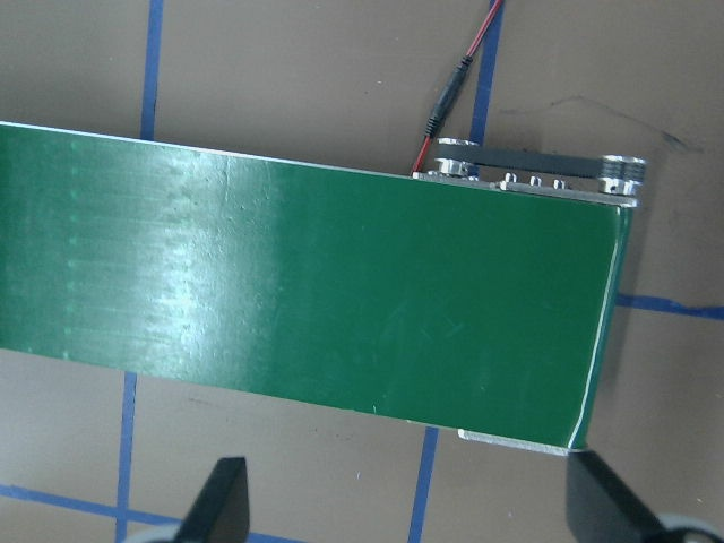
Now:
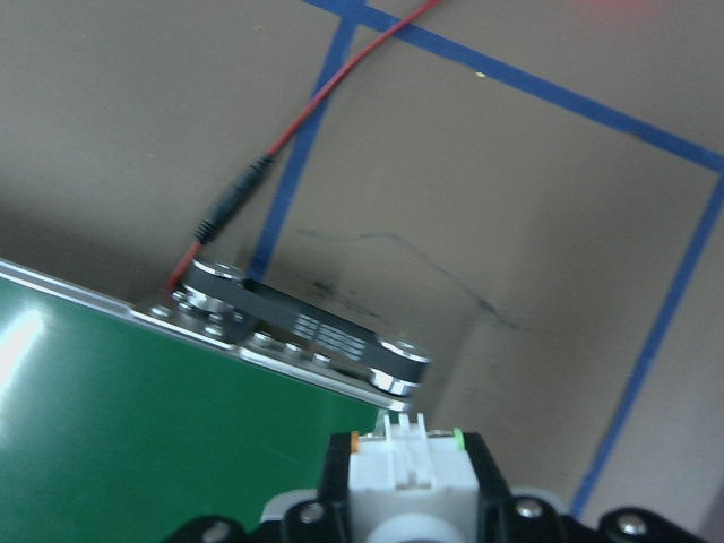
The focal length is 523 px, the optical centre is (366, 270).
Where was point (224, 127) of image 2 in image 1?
[429, 45]
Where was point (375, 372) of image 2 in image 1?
[606, 181]
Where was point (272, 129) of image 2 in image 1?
[465, 37]
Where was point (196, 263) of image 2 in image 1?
[440, 140]
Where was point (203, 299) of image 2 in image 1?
[451, 164]
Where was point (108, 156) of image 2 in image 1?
[348, 91]
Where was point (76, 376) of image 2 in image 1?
[386, 228]
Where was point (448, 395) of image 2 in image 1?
[653, 221]
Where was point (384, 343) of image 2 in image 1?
[609, 155]
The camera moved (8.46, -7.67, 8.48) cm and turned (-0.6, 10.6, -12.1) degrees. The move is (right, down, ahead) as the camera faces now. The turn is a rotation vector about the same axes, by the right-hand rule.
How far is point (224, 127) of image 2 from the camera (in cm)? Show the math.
Match in image 1: (429, 45)
Lens distortion: small
Corrected for the turn = (429, 45) rotated by (0.6, -10.6, 12.1) degrees = (379, 49)
Shift in x = 379 - 224 = 155 px
Pixels from centre = 379 - 366 = 13 px
Depth = (focal length * move right - pixels from centre * move ahead) / shift = (523 * 8.46 - 13 * 8.48) / 155 = (4424.58 - 110.24) / 155 = 4314.34 / 155 = 27.8 cm
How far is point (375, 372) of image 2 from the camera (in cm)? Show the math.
Match in image 1: (606, 181)
Lens distortion: small
Corrected for the turn = (606, 181) rotated by (0.6, -10.6, 12.1) degrees = (510, 221)
Shift in y = 221 - 372 = -151 px
Pixels from centre = 221 - 270 = -49 px
Depth = (focal length * move down - pixels from centre * move ahead) / shift = (523 * (-7.67) - (-49) * 8.48) / (-151) = (-4011.41 - (-415.52)) / (-151) = -3595.89 / (-151) = 23.8 cm
